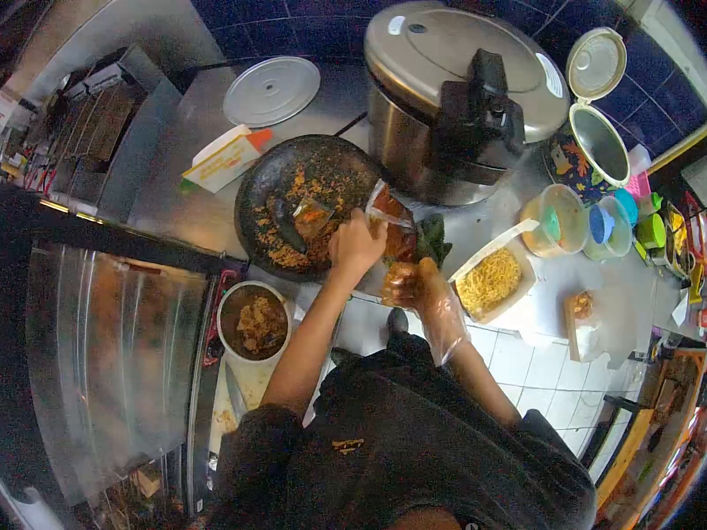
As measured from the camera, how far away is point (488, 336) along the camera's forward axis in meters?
1.38

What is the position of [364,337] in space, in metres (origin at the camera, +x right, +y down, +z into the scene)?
(0.057, 0.358, 1.315)

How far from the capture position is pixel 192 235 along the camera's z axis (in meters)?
0.70

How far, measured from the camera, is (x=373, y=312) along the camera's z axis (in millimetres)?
1352

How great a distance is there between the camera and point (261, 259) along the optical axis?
57.3cm

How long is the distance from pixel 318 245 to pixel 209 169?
31.5 centimetres

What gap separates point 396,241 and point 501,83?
40.5 centimetres

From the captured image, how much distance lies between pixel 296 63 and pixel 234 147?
461 mm

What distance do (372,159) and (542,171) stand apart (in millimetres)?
479

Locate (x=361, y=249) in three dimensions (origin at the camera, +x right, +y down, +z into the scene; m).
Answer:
(0.013, -0.024, 0.427)

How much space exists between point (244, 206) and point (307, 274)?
0.710 ft

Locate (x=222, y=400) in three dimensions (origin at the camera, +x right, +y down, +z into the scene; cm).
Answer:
(-33.5, 35.4, 58.6)

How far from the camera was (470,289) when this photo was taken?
1.921 feet

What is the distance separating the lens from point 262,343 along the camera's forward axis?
54.8cm

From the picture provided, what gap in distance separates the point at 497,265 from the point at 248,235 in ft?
1.86

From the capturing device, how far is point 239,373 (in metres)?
0.58

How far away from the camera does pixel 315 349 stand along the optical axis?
0.40 metres

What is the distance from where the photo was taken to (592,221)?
48.6 centimetres
